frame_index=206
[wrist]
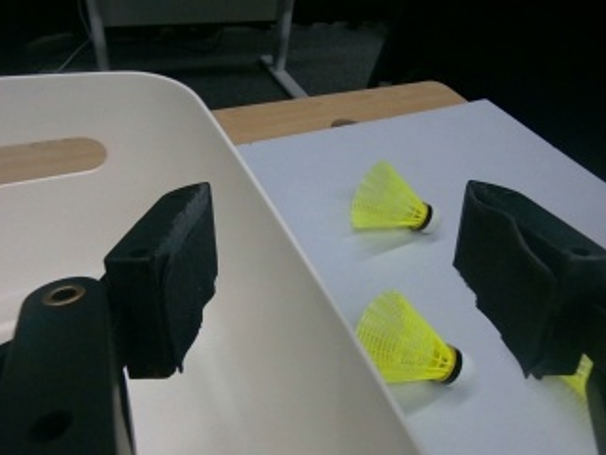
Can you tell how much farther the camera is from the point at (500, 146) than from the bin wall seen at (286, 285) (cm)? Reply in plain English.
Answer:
The extra depth of the point at (500, 146) over the bin wall seen at (286, 285) is 36.2 cm.
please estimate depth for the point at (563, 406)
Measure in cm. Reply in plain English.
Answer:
The range from the camera to the point at (563, 406) is 29.3 cm.
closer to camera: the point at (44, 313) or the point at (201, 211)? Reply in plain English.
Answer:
Weighing the point at (44, 313) against the point at (201, 211) for camera distance, the nearer is the point at (44, 313).
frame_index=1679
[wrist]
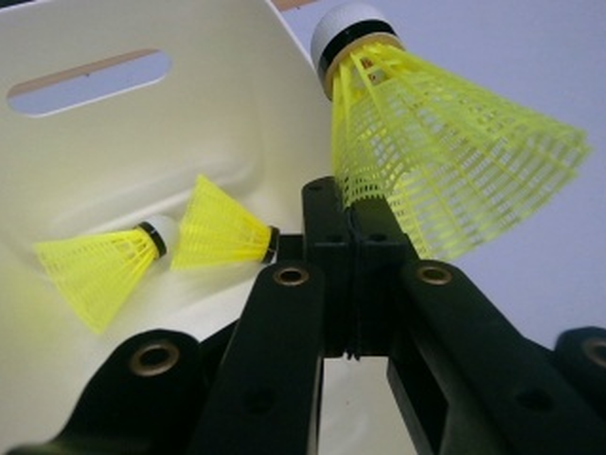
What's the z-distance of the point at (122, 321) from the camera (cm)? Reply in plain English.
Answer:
The camera is separated from the point at (122, 321) by 26.9 cm.
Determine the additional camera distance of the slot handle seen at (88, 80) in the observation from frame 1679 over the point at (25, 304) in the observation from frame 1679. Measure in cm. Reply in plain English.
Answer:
With the point at (25, 304) in the observation from frame 1679 set to zero depth, the slot handle seen at (88, 80) in the observation from frame 1679 sits at 7.6 cm.
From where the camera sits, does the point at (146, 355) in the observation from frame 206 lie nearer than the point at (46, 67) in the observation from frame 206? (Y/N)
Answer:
Y
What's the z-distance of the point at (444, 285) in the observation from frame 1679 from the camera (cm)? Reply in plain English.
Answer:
The point at (444, 285) in the observation from frame 1679 has a depth from the camera of 7.6 cm.
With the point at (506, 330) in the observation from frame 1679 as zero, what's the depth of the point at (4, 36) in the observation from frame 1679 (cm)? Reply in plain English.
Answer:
Measured from the camera, the point at (4, 36) in the observation from frame 1679 sits behind the point at (506, 330) in the observation from frame 1679 by 11.6 cm.
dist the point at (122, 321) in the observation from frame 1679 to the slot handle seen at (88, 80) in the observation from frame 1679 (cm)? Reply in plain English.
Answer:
The distance separating the point at (122, 321) in the observation from frame 1679 and the slot handle seen at (88, 80) in the observation from frame 1679 is roughly 20.2 cm.
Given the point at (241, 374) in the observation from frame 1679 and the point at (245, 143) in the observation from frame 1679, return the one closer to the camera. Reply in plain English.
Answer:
Of the point at (241, 374) in the observation from frame 1679 and the point at (245, 143) in the observation from frame 1679, the one in front from the camera's view is the point at (241, 374) in the observation from frame 1679.
